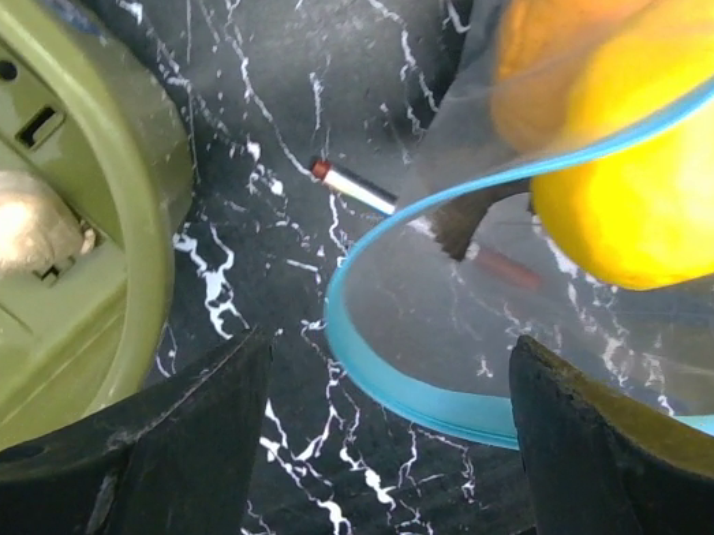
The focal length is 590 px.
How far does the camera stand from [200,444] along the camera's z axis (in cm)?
10.1

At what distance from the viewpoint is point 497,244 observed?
0.330m

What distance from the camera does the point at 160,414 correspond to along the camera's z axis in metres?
0.091

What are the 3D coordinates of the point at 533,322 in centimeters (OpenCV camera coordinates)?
(10.6, 3.3, 34.7)

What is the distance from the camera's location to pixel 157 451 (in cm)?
8.4

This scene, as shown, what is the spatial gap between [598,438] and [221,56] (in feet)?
0.859

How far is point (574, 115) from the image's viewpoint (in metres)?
0.154

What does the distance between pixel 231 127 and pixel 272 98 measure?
25 millimetres

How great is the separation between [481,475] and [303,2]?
299 mm

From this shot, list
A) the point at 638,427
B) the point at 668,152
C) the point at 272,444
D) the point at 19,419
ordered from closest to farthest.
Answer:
the point at 638,427
the point at 668,152
the point at 19,419
the point at 272,444

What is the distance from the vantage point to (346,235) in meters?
0.321

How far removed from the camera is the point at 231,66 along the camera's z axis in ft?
0.951

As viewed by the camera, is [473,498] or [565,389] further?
[473,498]

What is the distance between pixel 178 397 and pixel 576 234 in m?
0.117

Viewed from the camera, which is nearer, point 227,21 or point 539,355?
point 539,355

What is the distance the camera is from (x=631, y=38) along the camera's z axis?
148mm

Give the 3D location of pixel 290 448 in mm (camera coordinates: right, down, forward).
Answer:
(-40, 110, 362)

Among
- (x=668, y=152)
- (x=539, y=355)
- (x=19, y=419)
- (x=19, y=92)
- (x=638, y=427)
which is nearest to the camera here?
(x=638, y=427)

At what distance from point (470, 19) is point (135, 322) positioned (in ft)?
0.742

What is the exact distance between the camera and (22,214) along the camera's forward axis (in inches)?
9.56

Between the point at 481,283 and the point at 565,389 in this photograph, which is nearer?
the point at 565,389

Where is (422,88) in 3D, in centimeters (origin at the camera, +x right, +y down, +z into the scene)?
(3.4, -9.2, 29.9)

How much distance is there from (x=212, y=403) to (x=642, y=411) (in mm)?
72
